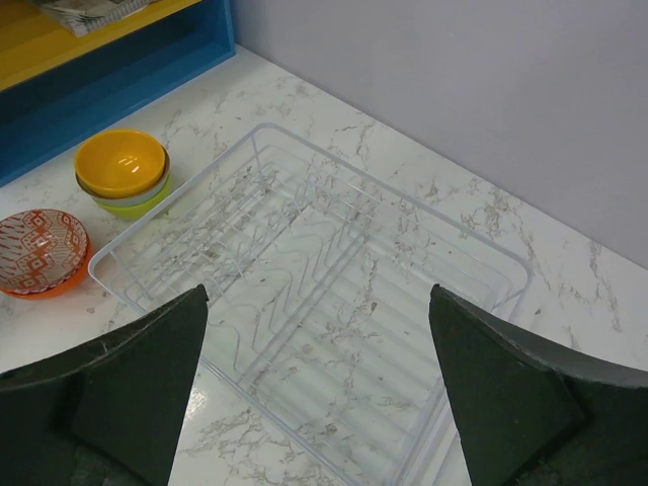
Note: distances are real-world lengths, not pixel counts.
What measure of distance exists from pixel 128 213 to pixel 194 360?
0.468 meters

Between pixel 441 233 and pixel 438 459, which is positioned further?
pixel 441 233

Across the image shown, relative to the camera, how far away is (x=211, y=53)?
32.13 inches

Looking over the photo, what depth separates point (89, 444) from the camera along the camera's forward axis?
7.5cm

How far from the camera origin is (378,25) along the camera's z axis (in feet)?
2.052

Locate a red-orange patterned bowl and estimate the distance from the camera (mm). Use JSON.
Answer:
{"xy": [41, 252], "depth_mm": 514}

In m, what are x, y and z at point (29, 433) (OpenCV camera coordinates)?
(-0.045, 0.029, 0.060)

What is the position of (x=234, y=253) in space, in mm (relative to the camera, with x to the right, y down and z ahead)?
(-126, 14, 567)

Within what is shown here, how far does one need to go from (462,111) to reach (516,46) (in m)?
0.126

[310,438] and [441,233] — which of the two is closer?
[310,438]

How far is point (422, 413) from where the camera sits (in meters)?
0.461

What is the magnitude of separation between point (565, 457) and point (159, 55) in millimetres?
927

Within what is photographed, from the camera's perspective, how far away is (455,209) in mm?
634

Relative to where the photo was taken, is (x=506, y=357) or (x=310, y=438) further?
(x=310, y=438)

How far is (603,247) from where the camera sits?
606mm

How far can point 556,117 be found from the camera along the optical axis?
0.538m

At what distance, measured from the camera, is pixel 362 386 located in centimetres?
47.4

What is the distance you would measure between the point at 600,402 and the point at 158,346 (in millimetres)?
98
